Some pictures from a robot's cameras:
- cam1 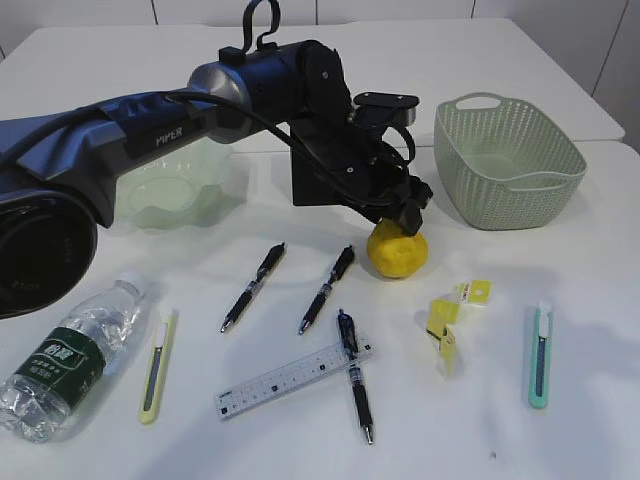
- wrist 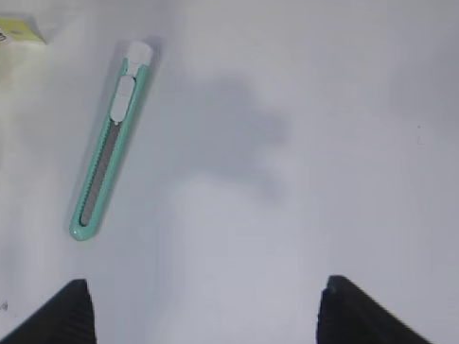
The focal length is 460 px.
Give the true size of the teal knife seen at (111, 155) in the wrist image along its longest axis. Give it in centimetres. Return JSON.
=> {"estimate_cm": 12.6}
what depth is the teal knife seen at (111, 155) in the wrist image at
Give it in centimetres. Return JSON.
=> {"estimate_cm": 28.4}
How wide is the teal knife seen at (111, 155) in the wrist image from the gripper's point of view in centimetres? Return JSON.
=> {"estimate_cm": 1.8}
